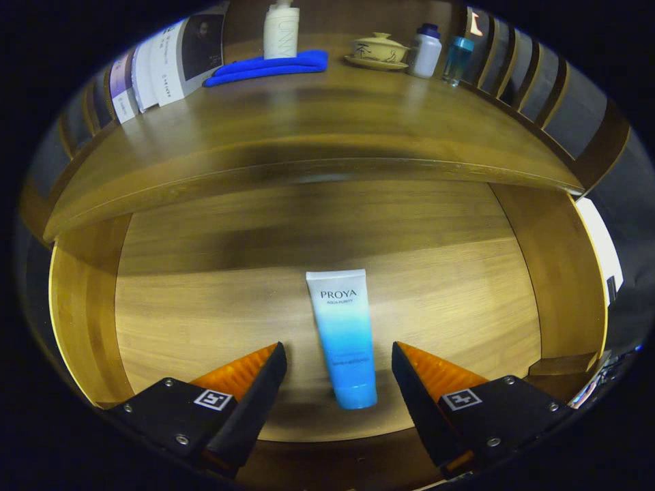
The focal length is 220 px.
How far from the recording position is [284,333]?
163 millimetres

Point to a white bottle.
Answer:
(425,52)

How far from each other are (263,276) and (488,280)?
21.8 cm

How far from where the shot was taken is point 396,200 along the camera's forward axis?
0.215 meters

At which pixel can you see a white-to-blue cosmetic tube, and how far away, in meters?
[342,334], 0.143 meters

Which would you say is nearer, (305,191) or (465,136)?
(465,136)

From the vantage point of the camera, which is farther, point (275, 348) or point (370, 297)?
point (370, 297)

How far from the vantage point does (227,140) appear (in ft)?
0.323

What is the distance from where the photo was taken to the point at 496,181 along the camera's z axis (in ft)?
0.336

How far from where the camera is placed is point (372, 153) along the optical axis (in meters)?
0.095

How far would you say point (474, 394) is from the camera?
0.184 feet

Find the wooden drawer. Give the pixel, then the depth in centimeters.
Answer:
[182, 320], 15.9 centimeters

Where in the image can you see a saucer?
[378,64]

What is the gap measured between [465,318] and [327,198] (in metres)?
0.187

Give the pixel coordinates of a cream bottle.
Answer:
(282, 31)

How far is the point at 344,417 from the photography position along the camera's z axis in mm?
132

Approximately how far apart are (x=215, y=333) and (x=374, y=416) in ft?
0.523

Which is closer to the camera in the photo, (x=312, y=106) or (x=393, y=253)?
(x=312, y=106)

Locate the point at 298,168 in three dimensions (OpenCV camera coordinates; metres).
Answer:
(-0.013, -0.038, 0.090)

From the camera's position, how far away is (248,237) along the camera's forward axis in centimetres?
19.3

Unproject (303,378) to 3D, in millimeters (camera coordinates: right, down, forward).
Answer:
(-20, 121, 148)

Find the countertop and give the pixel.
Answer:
[305, 129]

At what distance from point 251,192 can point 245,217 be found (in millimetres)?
33
